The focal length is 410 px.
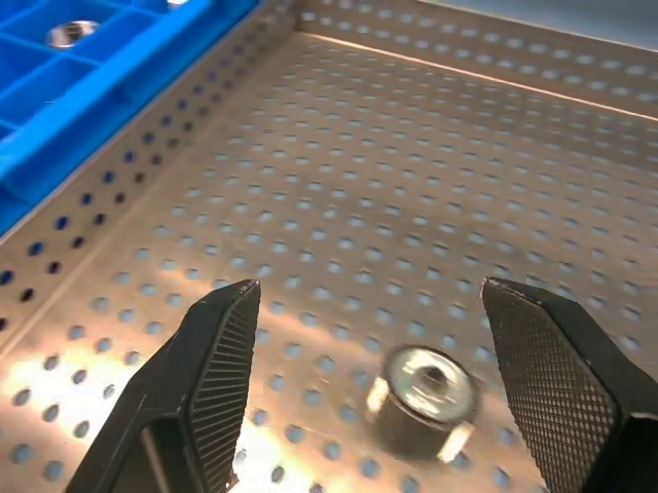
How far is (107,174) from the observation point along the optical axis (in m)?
0.214

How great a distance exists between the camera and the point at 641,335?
0.199m

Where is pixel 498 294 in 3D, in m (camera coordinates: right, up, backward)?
(0.041, -0.011, -0.096)

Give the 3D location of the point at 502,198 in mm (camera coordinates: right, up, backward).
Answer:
(110, 30, -250)

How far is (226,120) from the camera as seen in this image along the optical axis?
0.281 meters

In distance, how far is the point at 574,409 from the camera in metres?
0.065

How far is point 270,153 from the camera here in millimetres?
266

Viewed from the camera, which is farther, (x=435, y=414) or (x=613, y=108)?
(x=613, y=108)

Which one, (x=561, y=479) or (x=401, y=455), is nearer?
(x=561, y=479)

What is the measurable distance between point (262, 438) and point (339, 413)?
33 mm

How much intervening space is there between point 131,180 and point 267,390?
0.142 m

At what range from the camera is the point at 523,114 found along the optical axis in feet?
0.979

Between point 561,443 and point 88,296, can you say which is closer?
point 561,443

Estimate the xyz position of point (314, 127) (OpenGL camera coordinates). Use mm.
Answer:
(-7, 83, -281)

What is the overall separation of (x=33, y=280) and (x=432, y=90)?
0.286 meters

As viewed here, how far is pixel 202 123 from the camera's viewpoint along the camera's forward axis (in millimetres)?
272

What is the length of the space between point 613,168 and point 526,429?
10.16 inches

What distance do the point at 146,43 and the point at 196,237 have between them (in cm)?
10.9

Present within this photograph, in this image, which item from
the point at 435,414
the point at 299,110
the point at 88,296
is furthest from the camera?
the point at 299,110

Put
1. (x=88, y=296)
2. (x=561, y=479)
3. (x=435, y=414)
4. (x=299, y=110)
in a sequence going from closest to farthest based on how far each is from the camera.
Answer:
1. (x=561, y=479)
2. (x=435, y=414)
3. (x=88, y=296)
4. (x=299, y=110)

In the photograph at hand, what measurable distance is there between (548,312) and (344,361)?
0.121 meters

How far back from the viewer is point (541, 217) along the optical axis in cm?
24.2

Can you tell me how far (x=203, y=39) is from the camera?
0.837 feet
